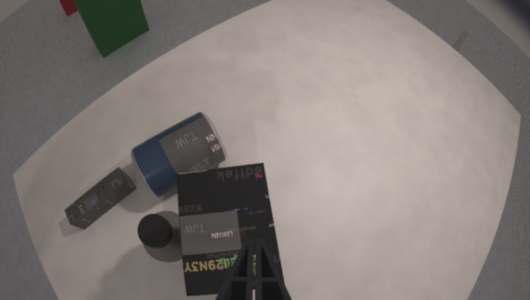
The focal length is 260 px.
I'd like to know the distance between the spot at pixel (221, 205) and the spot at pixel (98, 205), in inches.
10.2 in
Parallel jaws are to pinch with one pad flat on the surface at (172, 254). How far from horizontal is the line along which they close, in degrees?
29°
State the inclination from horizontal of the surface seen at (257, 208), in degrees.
0°
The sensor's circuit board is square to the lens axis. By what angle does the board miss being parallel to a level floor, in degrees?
27°
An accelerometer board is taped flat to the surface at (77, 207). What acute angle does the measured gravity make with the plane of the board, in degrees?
90°
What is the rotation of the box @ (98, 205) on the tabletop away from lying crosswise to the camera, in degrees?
41°
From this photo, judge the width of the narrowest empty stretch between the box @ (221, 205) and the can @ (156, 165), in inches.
2.6 in
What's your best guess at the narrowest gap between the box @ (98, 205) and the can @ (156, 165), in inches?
1.0 in
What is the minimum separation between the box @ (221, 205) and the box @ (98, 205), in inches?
5.2 in
